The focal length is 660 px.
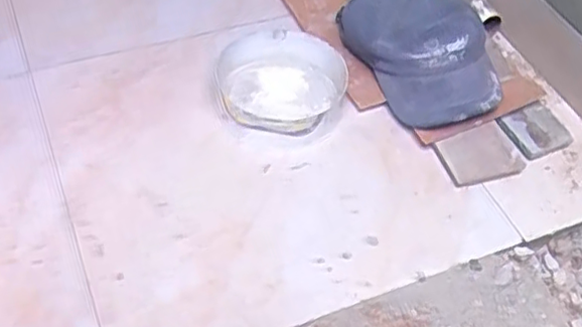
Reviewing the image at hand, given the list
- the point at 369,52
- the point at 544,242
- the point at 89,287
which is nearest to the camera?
the point at 89,287

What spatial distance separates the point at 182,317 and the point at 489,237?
36.6cm

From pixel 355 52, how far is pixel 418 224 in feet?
0.83

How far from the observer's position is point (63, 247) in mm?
727

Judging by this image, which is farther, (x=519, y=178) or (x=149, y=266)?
(x=519, y=178)

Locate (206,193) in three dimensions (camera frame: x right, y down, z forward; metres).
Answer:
(-0.102, 0.037, 0.797)

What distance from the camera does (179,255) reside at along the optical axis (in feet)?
2.43

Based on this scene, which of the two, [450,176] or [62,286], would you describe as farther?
[450,176]

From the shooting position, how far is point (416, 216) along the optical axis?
2.584 feet

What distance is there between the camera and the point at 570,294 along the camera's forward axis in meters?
0.75

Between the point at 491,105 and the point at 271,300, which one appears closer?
the point at 271,300

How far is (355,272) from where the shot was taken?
744 mm

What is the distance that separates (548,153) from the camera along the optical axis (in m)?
0.84

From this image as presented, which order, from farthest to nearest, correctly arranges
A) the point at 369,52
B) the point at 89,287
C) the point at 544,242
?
the point at 369,52 > the point at 544,242 > the point at 89,287

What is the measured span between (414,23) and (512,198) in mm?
258

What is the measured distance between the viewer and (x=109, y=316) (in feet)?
2.23

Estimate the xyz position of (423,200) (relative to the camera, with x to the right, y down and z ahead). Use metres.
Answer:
(0.161, 0.045, 0.802)

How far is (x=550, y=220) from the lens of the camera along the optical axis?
2.578ft

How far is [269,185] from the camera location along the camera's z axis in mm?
799

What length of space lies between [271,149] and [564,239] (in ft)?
1.22

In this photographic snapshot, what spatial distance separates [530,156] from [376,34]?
0.25 metres

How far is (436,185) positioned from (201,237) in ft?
0.96

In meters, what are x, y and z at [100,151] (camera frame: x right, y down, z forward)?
(-0.236, -0.015, 0.818)
